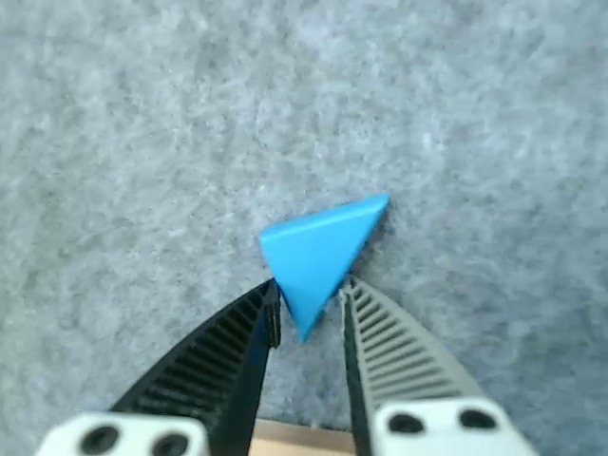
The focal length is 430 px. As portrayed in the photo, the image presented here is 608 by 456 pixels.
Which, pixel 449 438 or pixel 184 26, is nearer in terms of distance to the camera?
pixel 449 438

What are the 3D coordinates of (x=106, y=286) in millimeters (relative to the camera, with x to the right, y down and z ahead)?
(-59, 17, 129)

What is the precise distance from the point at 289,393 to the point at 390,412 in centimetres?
6.4

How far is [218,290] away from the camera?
0.124 metres

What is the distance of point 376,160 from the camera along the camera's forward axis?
0.107 metres

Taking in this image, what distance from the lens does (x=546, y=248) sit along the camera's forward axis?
0.108m

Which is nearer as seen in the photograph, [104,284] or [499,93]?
[499,93]

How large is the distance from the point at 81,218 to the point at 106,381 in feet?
0.181

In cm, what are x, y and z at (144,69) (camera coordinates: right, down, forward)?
(-4.0, -4.0, 10.8)

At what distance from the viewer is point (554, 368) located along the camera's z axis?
0.117 meters

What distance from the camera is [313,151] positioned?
0.109m

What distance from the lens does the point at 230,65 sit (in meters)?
0.105

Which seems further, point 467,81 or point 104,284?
point 104,284

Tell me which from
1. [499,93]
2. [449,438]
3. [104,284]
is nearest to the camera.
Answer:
[449,438]

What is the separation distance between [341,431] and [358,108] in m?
0.097

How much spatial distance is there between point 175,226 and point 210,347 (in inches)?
1.51

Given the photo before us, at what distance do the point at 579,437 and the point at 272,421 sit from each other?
0.297 feet

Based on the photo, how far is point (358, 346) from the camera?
0.311 ft

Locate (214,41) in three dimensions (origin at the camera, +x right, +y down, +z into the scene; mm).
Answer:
(-22, -45, 104)

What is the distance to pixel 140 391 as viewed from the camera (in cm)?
8.4

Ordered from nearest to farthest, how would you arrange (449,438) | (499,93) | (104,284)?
1. (449,438)
2. (499,93)
3. (104,284)

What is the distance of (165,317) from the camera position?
0.425ft
